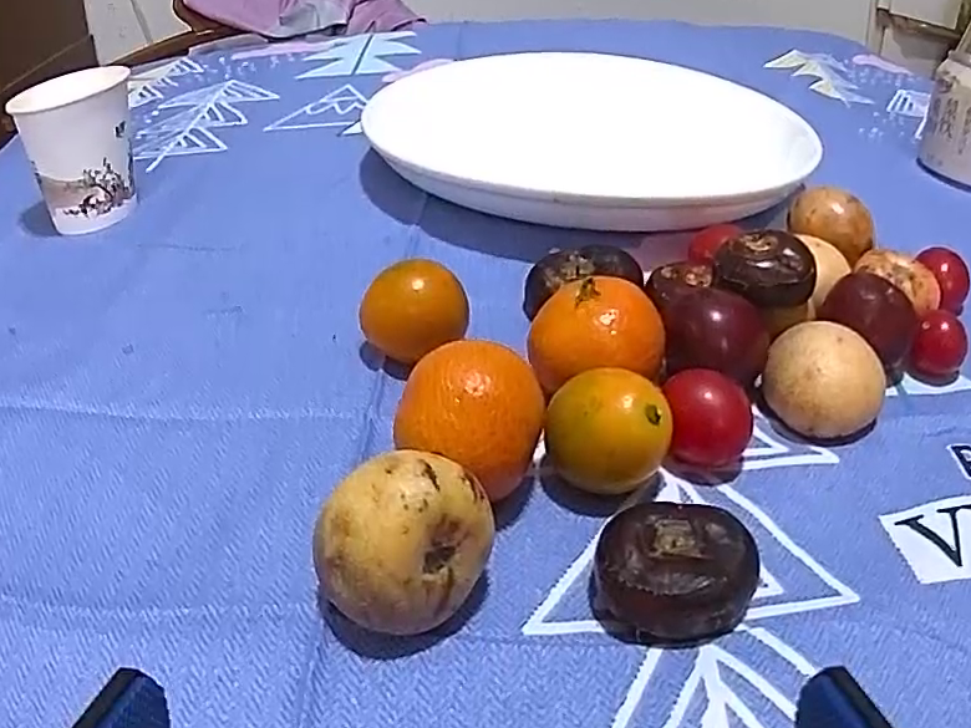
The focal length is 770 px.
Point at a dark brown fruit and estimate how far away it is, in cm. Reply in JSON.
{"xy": [676, 573], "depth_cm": 18.5}
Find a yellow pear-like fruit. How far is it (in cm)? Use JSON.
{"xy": [402, 541], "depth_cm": 17.3}
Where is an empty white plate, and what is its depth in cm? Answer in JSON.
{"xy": [593, 137], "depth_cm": 43.8}
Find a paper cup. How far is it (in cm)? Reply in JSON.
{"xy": [79, 164], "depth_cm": 35.1}
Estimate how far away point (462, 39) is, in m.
0.62
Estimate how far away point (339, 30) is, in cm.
106.5
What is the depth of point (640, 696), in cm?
17.9
